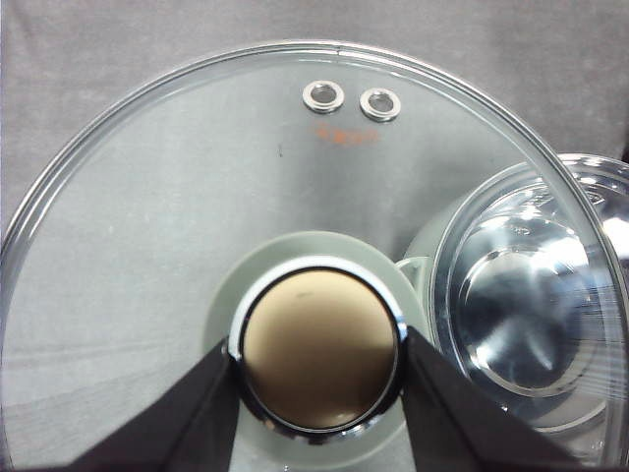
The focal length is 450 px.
Q: distance camera the surface at (612, 433)
Give it in centimetres.
A: Approx. 16.5 cm.
Q: Is the separation between the surface at (300, 246) and the camera under 6 cm?
A: No.
Q: closer to camera: the surface at (139, 367) or the surface at (401, 374)?
A: The surface at (401, 374).
Q: Does the surface at (218, 314) appear closer to the camera than the surface at (302, 419) in this picture?
A: No.
Q: What's the depth of the surface at (182, 144) in this frame in centimetres?
A: Approx. 49.0 cm.
Q: need distance the surface at (139, 367) to the surface at (612, 433)
Give it in centimetres.
A: Approx. 39.9 cm.
Q: What distance is there between the surface at (300, 246) and the surface at (218, 314) in centimetres?
A: Approx. 3.1 cm.
